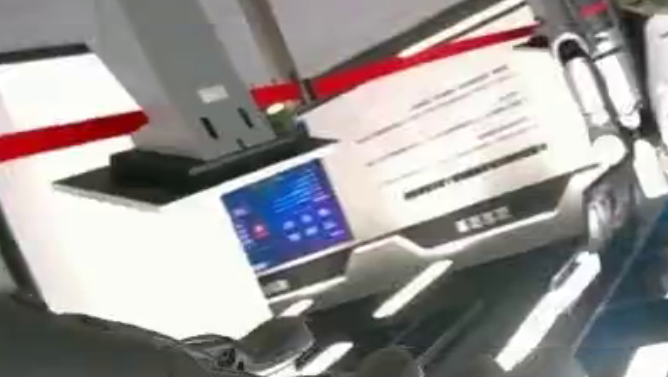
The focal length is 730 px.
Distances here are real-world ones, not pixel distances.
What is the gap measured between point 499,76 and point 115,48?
664.8 centimetres

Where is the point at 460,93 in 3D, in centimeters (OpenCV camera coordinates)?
(139.6, -103.3, 789.9)

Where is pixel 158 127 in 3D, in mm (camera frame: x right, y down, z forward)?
(-327, -115, 1414)

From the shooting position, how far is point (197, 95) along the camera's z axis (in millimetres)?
1409

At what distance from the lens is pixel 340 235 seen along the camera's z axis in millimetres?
9159

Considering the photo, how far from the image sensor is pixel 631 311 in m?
4.164

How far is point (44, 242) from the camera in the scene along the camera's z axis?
3.603 metres

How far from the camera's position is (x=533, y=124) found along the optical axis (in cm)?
757.3

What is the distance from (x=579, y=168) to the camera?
742.1 cm

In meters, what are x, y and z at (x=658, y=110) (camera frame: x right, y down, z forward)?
(0.809, -0.194, 1.754)

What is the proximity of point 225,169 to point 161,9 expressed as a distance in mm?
344

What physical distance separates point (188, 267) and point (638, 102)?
2.645m

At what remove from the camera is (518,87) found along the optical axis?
756.1cm

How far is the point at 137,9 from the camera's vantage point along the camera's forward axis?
4.580 feet

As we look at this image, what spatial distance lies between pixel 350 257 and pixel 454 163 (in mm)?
1813

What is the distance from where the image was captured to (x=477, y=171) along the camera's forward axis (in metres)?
8.047
